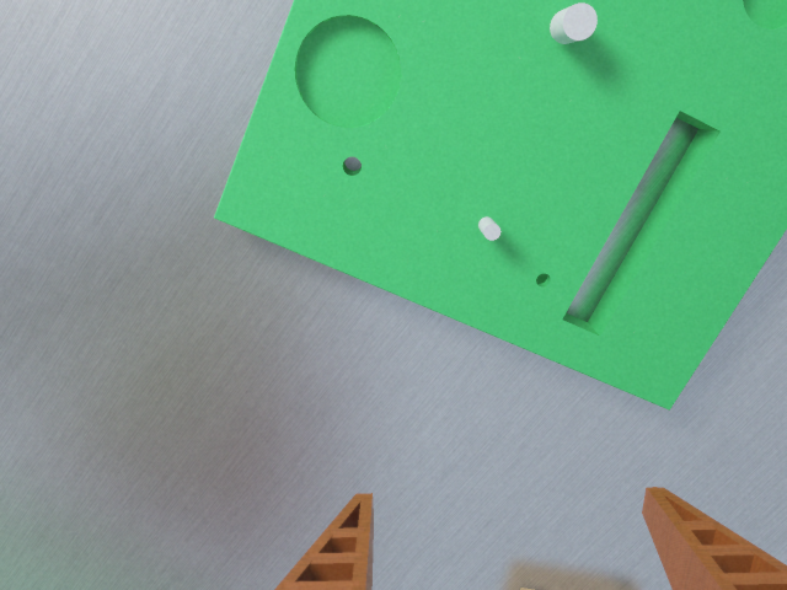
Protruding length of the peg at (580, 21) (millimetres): 16
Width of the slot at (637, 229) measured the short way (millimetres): 18
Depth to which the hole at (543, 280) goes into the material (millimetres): 4
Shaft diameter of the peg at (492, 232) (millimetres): 6
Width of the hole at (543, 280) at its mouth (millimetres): 6
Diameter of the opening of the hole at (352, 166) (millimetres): 7
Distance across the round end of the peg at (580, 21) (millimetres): 11
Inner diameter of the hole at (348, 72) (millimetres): 37
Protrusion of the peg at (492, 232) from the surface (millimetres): 13
